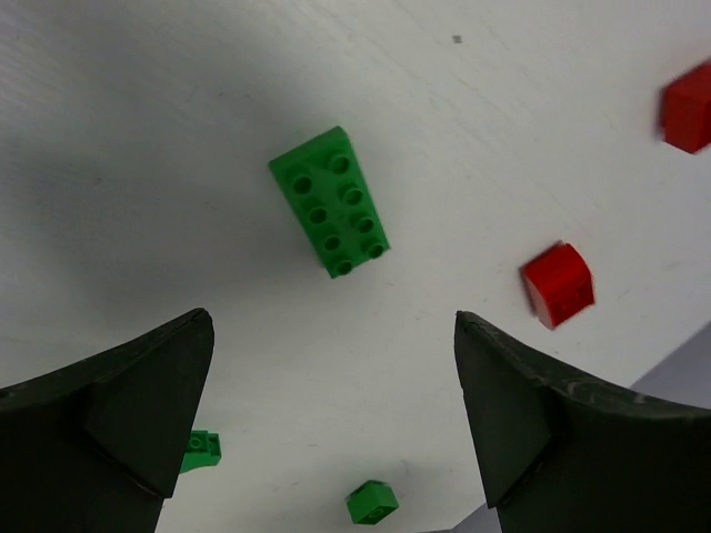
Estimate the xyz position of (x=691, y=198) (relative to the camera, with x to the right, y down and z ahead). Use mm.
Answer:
(227, -48, 284)

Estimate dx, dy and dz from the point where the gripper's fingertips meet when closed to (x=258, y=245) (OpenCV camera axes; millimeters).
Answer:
(-33, -27, 39)

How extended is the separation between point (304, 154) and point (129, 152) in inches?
2.37

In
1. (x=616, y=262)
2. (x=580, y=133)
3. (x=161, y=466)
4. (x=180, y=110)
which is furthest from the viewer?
(x=616, y=262)

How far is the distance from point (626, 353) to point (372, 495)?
0.889ft

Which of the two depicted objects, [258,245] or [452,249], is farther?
[452,249]

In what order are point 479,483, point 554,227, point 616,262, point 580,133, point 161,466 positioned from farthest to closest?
point 479,483
point 616,262
point 554,227
point 580,133
point 161,466

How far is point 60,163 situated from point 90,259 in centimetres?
3.9

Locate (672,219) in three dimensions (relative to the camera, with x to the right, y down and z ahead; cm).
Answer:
(22.1, -3.5, 29.2)

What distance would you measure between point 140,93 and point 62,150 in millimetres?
32

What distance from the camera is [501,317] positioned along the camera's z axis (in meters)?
0.29

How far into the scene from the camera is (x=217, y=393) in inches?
9.44

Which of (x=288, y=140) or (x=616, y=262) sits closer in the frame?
(x=288, y=140)

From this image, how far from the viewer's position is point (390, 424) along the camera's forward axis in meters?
0.33

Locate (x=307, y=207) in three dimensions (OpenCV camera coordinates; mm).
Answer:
(-16, -25, 174)

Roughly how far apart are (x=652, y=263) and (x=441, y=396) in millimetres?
186

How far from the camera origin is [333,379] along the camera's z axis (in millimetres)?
270

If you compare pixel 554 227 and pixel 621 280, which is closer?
pixel 554 227

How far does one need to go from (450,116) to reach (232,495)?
295mm

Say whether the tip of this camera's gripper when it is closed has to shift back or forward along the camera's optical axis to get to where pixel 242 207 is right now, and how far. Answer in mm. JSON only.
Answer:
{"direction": "forward", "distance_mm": 25}

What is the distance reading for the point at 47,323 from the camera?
0.18 metres

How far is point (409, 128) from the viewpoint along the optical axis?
17.8cm

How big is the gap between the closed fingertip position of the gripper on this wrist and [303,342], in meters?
0.09

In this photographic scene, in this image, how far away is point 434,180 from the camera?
20.0 centimetres

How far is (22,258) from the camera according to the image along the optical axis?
156mm

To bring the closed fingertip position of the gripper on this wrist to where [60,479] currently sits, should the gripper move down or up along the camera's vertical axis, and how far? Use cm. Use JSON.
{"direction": "down", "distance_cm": 1.8}

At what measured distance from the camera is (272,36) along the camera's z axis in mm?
140
